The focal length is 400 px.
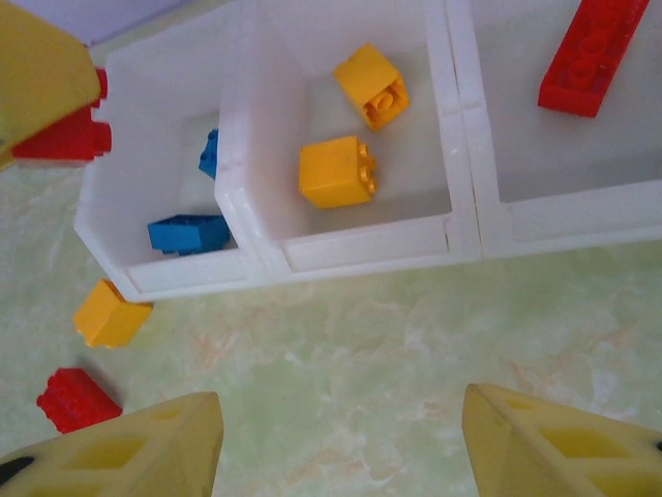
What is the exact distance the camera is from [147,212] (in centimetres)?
30.4

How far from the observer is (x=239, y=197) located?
0.215 m

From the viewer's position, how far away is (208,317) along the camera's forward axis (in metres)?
0.294

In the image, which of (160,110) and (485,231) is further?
(160,110)

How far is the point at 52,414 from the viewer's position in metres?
0.298

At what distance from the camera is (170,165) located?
334 millimetres

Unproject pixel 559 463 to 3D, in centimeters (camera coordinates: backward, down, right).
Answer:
(-5.8, 3.1, 3.3)

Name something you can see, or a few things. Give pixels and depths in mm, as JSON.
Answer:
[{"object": "loose red brick", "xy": [74, 399], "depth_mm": 293}, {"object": "loose yellow brick", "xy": [111, 314], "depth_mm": 289}]

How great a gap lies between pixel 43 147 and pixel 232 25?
7.30 inches

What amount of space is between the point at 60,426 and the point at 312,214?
244 millimetres

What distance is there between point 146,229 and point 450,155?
23.0 centimetres

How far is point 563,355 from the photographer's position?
0.669 feet

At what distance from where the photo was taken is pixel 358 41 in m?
0.284

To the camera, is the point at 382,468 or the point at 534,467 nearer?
the point at 534,467

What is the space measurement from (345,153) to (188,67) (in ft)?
0.495

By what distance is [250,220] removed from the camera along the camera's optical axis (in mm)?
221

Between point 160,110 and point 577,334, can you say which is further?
point 160,110

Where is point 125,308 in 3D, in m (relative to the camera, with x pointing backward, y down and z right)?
(-0.295, 0.043, -0.154)
